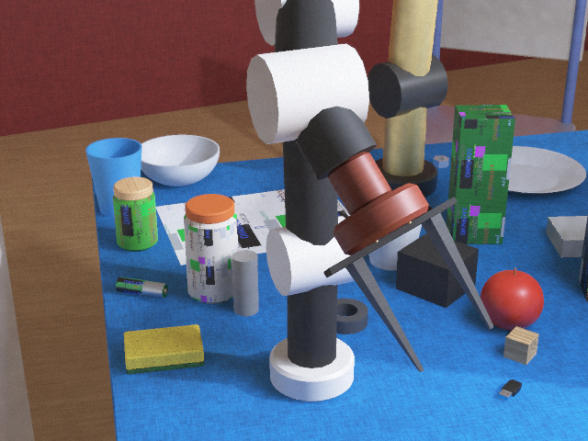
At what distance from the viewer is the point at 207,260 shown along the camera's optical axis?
1302mm

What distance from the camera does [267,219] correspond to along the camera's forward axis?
1574mm

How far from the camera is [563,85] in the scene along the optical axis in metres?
4.418

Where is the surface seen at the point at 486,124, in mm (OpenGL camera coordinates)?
(277, 138, -1406)

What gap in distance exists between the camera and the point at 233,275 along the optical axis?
4.239 ft

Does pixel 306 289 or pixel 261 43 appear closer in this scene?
pixel 306 289

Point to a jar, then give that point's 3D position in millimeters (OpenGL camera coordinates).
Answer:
(135, 214), at (-234, 9, -1442)

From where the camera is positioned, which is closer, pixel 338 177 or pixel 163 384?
pixel 338 177

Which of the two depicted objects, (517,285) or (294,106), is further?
(517,285)

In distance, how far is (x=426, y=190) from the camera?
5.372 feet

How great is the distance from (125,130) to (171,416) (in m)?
2.924

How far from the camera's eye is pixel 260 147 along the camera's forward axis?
3.766m

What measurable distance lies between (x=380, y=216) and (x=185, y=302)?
0.598m

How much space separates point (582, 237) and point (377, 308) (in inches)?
28.35

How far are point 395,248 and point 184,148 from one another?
0.530 m

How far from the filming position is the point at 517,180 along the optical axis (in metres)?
1.698

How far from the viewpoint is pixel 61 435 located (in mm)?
2210

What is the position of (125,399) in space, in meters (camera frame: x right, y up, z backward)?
(-0.198, -0.210, -1.146)

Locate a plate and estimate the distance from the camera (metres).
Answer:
(543, 171), 1.734 metres
